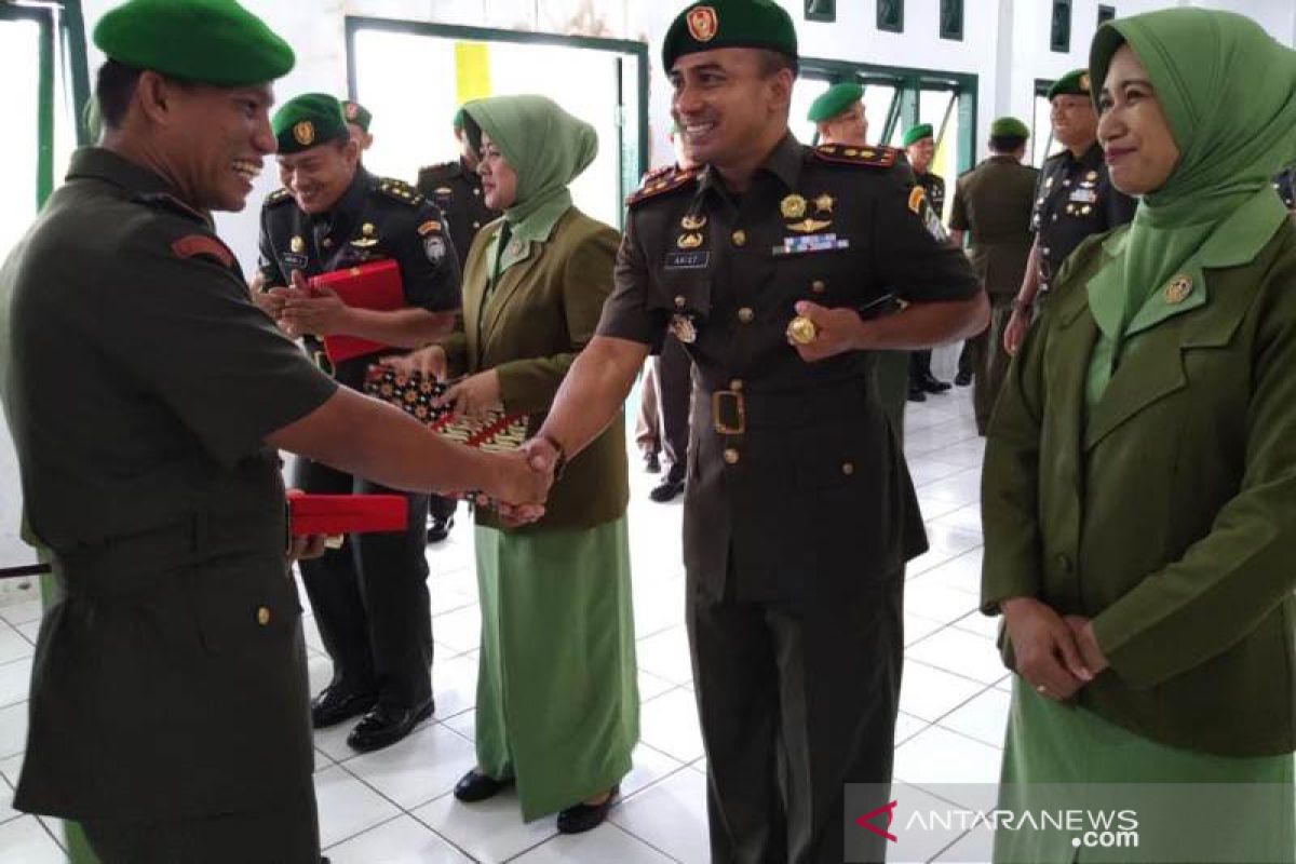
Operator: From the viewpoint of this shot, is the officer standing in background at pixel (428, 265) under 500 centimeters away? Answer yes or no.
Robot: Yes.
Operator: From the viewpoint of this shot, is the black dress shoe at pixel (387, 726) under 300 centimeters away? Answer yes or no.
Robot: No.
Operator: From the viewpoint of this shot, is the spot at pixel (1079, 348) under 300 centimeters away? Answer yes or no.
Robot: Yes.
Operator: From the viewpoint of this shot, is the woman in green headscarf at pixel (583, 521) under 700 centimeters away? Answer yes or no.
Robot: Yes.
Operator: From the viewpoint of this shot, is the spot at pixel (25, 350) under 110 centimeters away? Answer yes or no.
Robot: No.
Operator: From the viewpoint of this shot, is the spot at pixel (535, 612) under 700 centimeters away? Answer yes or no.
Robot: Yes.
Operator: Estimate the camera's range to the spot at pixel (534, 628). (in centimetres) No need to be exact. Number only.
Robot: 325
Operator: How distant is the officer standing in background at pixel (428, 265) from the black dress shoe at pixel (387, 726) in centimetres? No need to be exact. Number only.
Robot: 109
